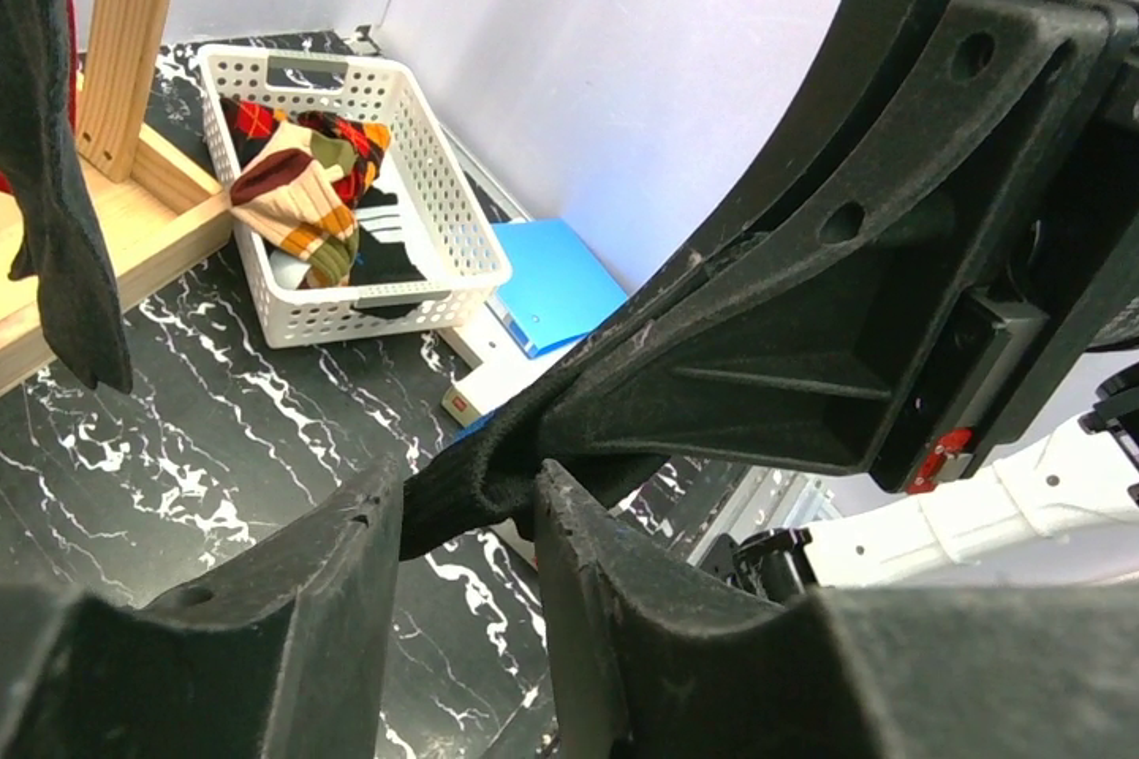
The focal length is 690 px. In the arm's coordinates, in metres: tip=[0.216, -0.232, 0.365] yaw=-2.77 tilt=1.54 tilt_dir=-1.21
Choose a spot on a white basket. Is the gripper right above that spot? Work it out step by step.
White basket: at (307, 317)
Going straight down, the gripper lands at: (442, 489)
Gap right in the image ~ 0.006 m (measured in the arm's xy plane; from this camera angle, the point appears left of the landing spot)
Gap up in the image ~ 0.294 m
Image right, in the arm's axes = (cos(yaw), sin(yaw)) = (cos(-2.77), sin(-2.77)) = (-0.932, -0.363)
Image up, in the arm's axes = (-sin(yaw), cos(yaw)) = (0.363, -0.932)
Move = gap right * image right + gap up * image up = 0.006 * (-0.932, -0.363) + 0.294 * (0.363, -0.932) = (0.101, -0.276) m
New position = tip + move = (0.216, -0.232) + (0.101, -0.276) = (0.317, -0.508) m
Length of the move = sqrt(0.101**2 + (-0.276)**2) = 0.294 m
Lined up (within 0.02 m)? 0.294 >= 0.02, so no
